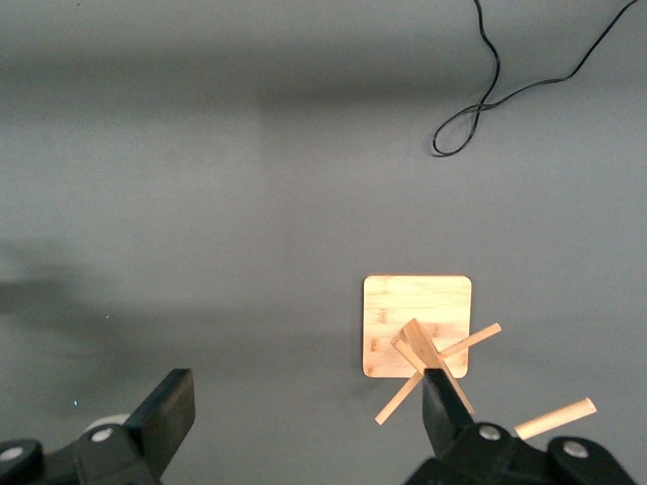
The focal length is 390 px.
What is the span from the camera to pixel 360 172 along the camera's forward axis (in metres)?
0.573

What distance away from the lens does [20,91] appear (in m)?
0.579

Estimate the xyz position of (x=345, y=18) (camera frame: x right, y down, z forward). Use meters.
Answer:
(0.027, -0.317, 0.546)

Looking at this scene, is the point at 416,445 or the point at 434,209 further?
the point at 416,445

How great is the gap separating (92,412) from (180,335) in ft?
0.682

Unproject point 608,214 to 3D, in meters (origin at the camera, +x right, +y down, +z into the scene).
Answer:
(0.412, -0.043, 0.566)

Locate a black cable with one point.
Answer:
(497, 73)

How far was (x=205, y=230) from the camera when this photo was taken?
23.42 inches

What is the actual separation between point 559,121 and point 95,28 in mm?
682

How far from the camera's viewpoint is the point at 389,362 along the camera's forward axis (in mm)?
598

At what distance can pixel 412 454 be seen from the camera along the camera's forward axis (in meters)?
0.628

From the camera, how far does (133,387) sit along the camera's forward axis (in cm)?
63.4

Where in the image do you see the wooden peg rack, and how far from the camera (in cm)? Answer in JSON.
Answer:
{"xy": [417, 325], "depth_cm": 55.8}

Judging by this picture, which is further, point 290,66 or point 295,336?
point 295,336

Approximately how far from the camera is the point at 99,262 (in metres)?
0.609

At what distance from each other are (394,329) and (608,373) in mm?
338

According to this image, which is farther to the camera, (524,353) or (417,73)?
(524,353)

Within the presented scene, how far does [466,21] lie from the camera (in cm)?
54.0

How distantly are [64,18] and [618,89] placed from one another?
31.40 inches
